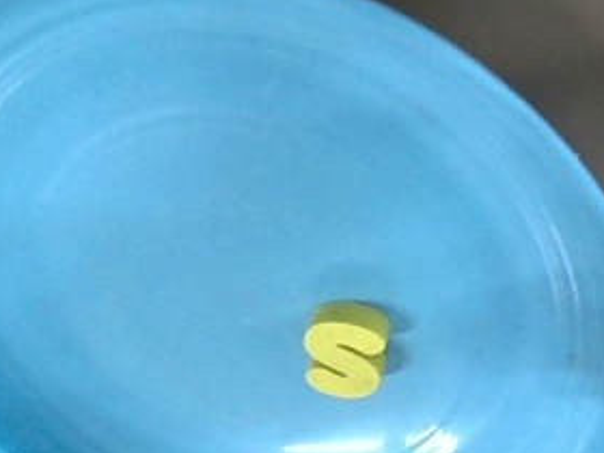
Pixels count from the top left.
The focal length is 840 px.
Q: Where in the image do you see the blue plate, and how far from the camera (in centimetres)?
A: (67, 244), 21.2 centimetres
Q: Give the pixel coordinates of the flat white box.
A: not found
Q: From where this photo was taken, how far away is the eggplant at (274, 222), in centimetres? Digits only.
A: eggplant not visible
